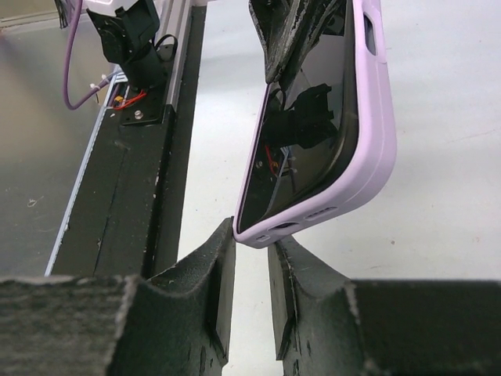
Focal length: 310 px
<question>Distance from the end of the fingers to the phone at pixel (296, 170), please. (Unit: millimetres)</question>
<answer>55</answer>
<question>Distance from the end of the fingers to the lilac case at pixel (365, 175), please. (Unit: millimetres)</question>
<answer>86</answer>
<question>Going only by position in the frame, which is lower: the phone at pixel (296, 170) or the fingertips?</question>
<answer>the fingertips</answer>
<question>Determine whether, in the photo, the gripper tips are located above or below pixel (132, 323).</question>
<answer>above</answer>
